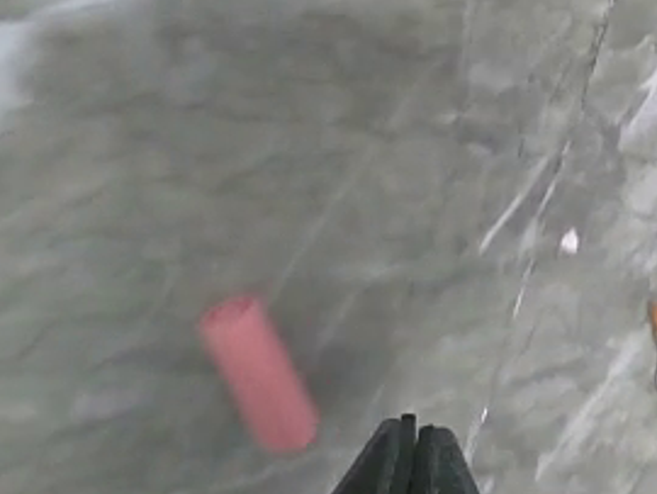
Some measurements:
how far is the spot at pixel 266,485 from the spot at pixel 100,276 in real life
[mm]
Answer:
57
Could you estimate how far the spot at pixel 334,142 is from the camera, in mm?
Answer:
183
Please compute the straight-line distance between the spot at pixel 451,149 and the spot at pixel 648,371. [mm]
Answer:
83
